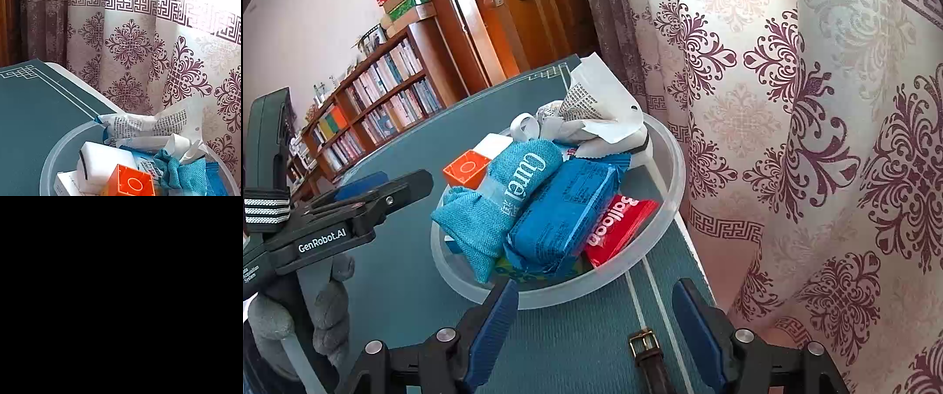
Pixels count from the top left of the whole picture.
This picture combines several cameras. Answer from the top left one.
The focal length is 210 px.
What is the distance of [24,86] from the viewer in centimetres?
39.6

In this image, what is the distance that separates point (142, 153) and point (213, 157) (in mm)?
106

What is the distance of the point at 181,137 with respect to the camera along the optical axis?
18.8 cm

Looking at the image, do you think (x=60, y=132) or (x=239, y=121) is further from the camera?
(x=239, y=121)

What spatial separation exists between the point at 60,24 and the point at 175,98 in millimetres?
580

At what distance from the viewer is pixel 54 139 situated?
27.7 cm

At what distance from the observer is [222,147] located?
1.389 feet

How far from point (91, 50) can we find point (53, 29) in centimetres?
18.6

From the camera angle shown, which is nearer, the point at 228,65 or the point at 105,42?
the point at 228,65

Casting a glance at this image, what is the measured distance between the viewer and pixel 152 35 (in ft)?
1.91

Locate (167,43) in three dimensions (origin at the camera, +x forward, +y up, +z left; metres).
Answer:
(0.447, 0.120, -0.106)

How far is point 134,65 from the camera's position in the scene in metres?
0.62

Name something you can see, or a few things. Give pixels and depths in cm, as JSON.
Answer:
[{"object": "teal cloth pouch", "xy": [182, 181], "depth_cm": 15.5}, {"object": "orange-yellow block", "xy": [128, 194], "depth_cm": 13.5}, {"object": "patterned curtain", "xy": [220, 60], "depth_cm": 33.9}, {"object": "crumpled white bag", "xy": [147, 122], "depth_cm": 23.8}, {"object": "white sponge", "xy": [104, 167], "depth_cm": 17.6}]

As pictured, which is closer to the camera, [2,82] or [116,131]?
[116,131]

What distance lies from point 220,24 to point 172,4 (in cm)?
13.5

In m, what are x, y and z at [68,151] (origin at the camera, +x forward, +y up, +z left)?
(0.223, -0.058, 0.057)

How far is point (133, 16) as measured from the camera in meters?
0.56

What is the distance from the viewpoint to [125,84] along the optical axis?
0.65m
